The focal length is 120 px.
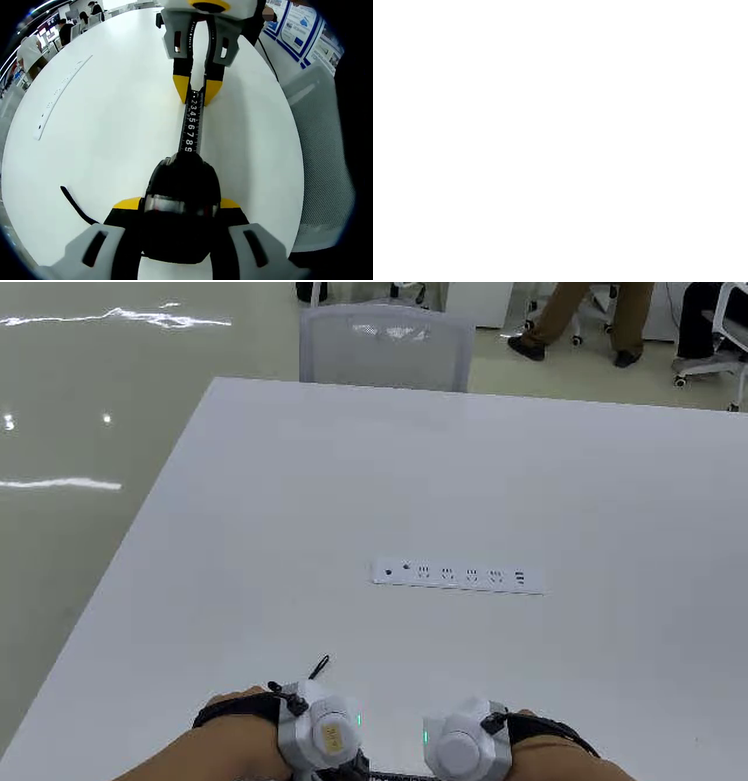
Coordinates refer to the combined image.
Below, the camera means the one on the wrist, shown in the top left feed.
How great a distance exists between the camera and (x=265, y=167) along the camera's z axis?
15.2cm

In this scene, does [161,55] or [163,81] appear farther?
[161,55]

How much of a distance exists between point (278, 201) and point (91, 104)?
0.355m

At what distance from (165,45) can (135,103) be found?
0.098 metres

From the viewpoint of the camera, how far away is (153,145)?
0.497ft

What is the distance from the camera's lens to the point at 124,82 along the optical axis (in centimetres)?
19.0

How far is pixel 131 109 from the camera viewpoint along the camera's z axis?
0.553 ft

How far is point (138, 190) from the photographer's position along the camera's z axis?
0.130m

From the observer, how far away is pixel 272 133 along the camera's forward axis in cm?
17.5

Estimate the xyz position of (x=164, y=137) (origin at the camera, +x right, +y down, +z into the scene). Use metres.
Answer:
(-0.020, -0.006, 0.156)

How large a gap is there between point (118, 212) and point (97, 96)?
201 millimetres

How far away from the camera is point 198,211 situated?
0.066 m

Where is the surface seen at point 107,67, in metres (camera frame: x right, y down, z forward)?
(-0.174, -0.179, 0.211)

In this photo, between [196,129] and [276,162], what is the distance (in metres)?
0.148

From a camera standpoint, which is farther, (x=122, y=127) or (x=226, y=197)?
(x=122, y=127)

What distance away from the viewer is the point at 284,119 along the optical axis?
193 mm

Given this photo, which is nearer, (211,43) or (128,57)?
(211,43)
